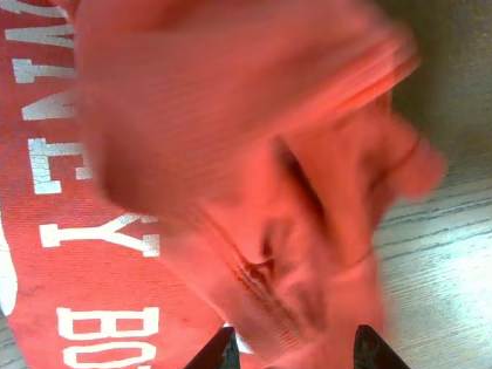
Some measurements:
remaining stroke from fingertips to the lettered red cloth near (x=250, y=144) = 0.074 m.
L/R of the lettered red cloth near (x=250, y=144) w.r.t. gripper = Left.
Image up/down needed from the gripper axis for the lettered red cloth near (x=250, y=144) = Up.
